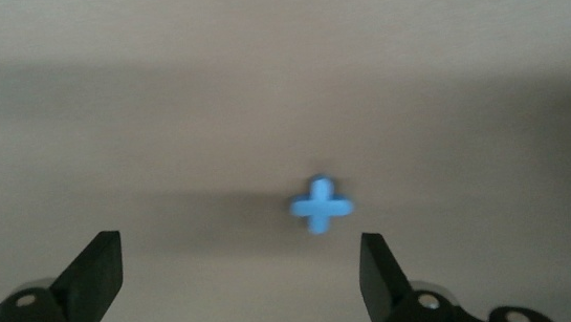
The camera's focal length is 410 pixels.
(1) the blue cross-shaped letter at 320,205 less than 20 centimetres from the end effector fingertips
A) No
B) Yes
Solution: B
